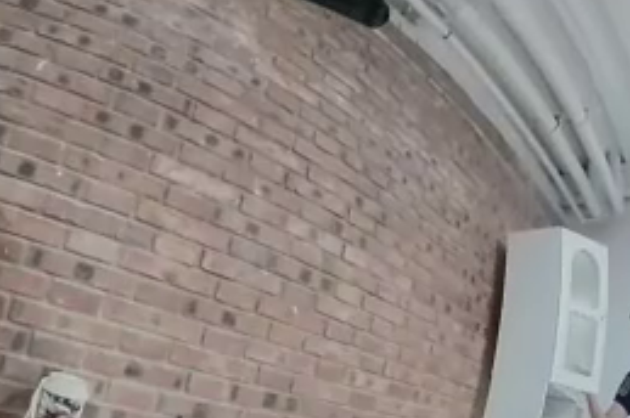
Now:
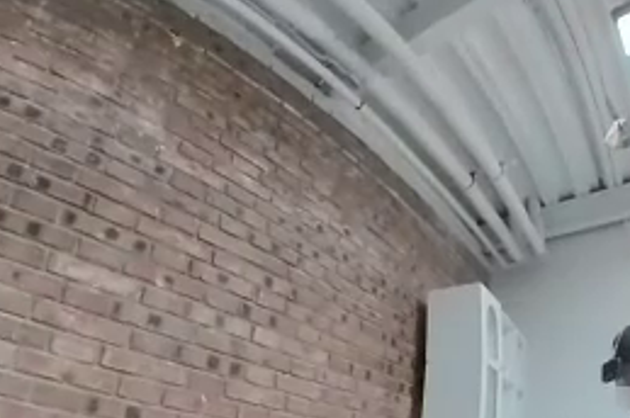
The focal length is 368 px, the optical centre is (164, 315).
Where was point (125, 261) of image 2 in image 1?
[224, 168]
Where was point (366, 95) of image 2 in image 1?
[453, 25]
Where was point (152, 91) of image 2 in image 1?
[244, 5]
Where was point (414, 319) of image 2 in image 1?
[493, 260]
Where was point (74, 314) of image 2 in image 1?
[176, 216]
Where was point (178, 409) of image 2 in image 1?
[271, 318]
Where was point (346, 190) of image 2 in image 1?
[433, 120]
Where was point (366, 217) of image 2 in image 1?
[452, 149]
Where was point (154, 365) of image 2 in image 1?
[250, 273]
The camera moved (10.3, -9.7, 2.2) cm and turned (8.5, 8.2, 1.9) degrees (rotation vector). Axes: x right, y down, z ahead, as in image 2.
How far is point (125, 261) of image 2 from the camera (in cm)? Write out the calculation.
Match in image 1: (224, 168)
Lens distortion: too large to triangulate
Estimated depth: about 87.5 cm
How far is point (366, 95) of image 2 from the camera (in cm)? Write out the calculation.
Match in image 1: (453, 25)
Lens distortion: too large to triangulate
Estimated depth: about 125.6 cm
